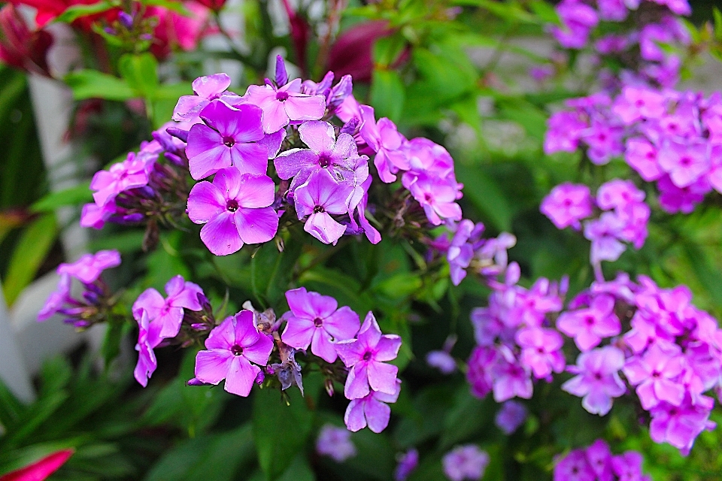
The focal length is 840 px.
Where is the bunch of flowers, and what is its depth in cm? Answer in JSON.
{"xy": [608, 222], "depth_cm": 36.7}
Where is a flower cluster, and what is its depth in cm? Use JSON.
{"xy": [275, 349], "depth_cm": 26.0}
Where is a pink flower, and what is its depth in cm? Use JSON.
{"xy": [234, 354], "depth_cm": 25.2}
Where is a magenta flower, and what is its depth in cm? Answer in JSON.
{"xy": [322, 156], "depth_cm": 24.8}
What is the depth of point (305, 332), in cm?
25.5
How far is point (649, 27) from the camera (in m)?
0.453
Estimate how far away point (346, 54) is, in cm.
42.2
